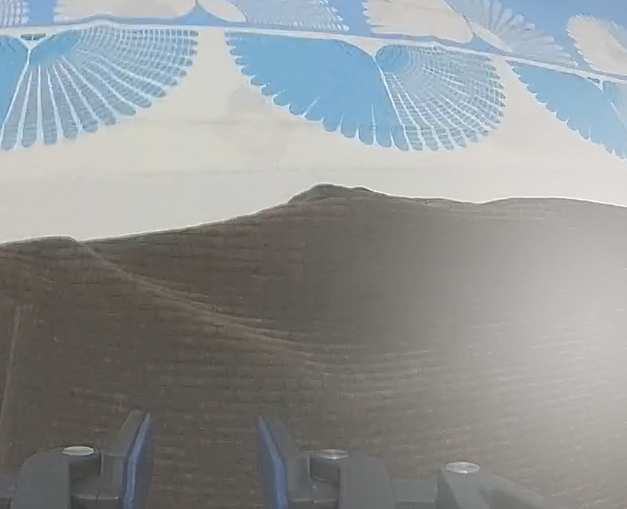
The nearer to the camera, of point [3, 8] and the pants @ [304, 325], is the pants @ [304, 325].
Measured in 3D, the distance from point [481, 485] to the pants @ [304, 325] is 21.5 cm.
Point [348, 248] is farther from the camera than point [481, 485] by 22.9 cm.
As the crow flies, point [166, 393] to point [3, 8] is 41.6 cm.
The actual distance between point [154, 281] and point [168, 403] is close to 6.2 cm.
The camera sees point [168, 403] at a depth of 26.3 cm.
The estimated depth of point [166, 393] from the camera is 26.5 cm.
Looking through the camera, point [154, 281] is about 28.7 cm away.
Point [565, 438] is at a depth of 31.5 cm.
